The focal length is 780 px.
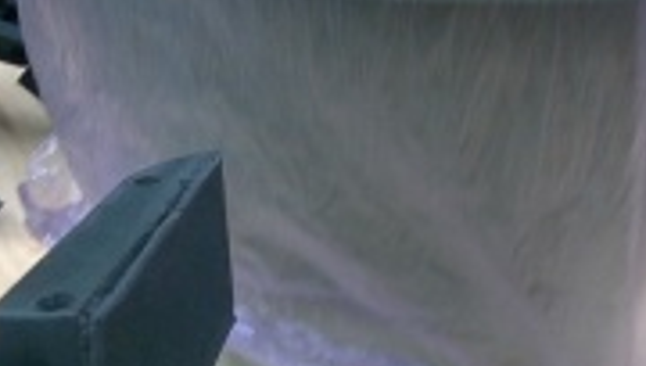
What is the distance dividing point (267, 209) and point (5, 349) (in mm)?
93

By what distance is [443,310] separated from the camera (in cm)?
16.2

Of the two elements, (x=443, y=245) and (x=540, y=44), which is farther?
(x=443, y=245)

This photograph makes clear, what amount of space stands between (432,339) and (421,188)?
0.130 ft

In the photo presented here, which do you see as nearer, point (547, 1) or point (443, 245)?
point (547, 1)

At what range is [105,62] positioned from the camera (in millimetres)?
158

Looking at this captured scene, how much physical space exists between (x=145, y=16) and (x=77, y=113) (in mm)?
41

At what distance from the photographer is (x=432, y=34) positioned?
0.408 ft

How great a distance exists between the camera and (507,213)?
0.145 metres

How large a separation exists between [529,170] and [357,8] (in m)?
0.044

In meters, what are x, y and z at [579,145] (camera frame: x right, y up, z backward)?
(0.046, 0.007, -0.136)

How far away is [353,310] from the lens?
0.170 metres

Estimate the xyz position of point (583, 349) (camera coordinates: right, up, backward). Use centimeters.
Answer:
(5.6, -3.6, -16.3)

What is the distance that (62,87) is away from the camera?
17.4cm

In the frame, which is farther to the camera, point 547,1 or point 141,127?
point 141,127

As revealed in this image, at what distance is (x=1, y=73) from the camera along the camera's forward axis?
46.9cm

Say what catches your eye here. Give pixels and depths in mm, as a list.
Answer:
- translucent lilac bag (468, 148): 138 mm

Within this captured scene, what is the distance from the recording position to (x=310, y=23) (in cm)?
12.8
